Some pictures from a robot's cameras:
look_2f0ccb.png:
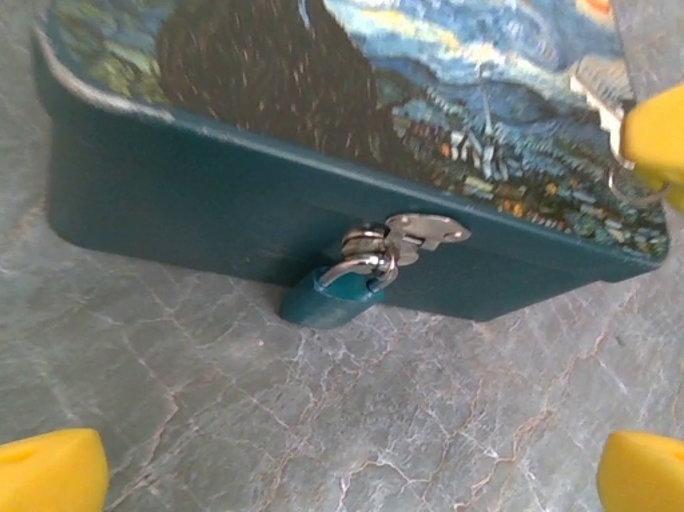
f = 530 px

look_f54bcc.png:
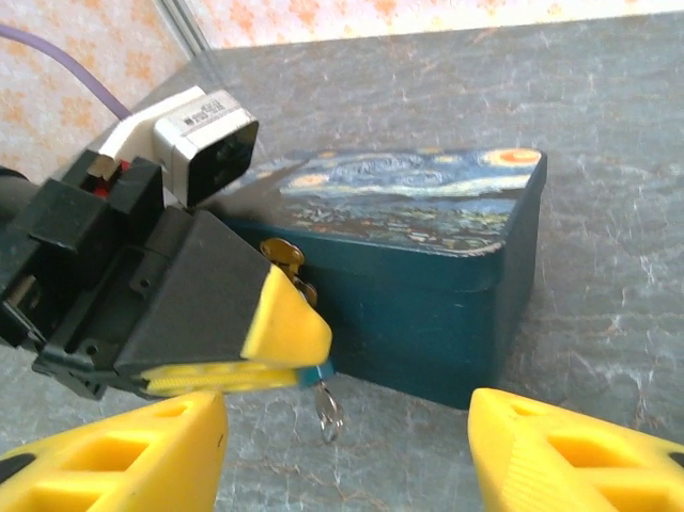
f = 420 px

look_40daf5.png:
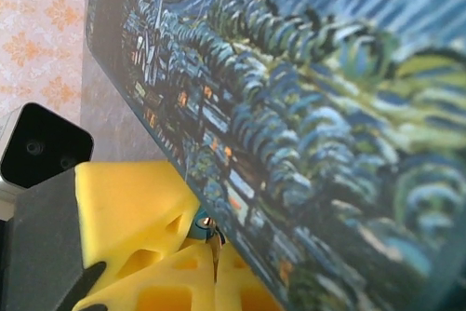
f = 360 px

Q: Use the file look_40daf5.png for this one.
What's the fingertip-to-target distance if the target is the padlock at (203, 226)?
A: approx 1.3cm
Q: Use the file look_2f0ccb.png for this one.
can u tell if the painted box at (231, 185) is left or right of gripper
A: The answer is left.
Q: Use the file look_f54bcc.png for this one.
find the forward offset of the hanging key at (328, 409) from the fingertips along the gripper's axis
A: 10.6cm.
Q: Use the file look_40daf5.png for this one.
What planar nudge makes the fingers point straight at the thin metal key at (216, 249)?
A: 0.1cm left and 0.5cm up in the gripper's own frame.
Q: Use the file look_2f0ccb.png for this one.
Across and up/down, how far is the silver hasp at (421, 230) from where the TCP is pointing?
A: 1.7cm right and 2.4cm up should do it.
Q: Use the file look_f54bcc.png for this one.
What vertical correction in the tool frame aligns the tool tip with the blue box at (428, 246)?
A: Looks like 1.0cm up.
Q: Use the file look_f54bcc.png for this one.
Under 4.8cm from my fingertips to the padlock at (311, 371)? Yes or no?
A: No
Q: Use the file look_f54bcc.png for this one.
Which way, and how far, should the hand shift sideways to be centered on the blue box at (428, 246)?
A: 2.8cm right or so.
